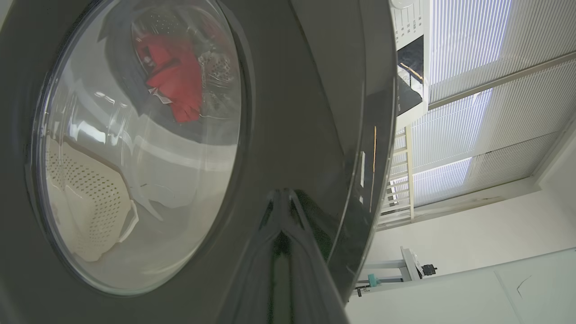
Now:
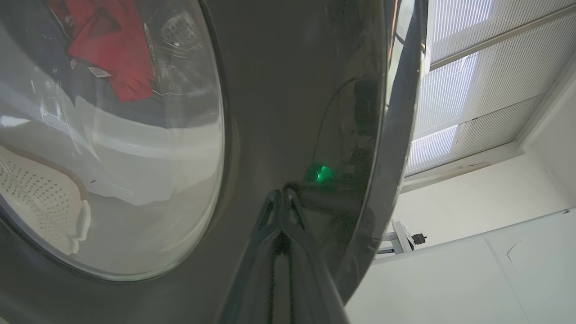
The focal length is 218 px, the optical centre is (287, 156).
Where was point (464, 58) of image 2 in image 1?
[476, 94]
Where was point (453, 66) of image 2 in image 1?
[465, 102]
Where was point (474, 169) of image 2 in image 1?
[488, 203]
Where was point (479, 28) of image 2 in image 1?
[490, 66]
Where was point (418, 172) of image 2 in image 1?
[431, 202]
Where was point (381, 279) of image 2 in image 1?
[386, 305]
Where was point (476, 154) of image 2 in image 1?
[491, 187]
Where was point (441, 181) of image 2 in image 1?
[454, 212]
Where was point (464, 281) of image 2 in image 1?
[471, 314]
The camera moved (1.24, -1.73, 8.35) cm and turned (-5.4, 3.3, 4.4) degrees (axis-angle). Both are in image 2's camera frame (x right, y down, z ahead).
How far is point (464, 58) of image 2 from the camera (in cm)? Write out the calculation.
Same point in image 1: (476, 94)
Lens distortion: too large to triangulate
Depth ≈ 127.2 cm
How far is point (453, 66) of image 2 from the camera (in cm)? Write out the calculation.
Same point in image 1: (465, 102)
Lens distortion: small
Corrected for the turn = (465, 102) rotated by (5.4, -3.3, -4.4) degrees = (445, 69)
Disparity in x = 445 − 453 = -8 px, too small to triangulate
Depth ≈ 130.1 cm
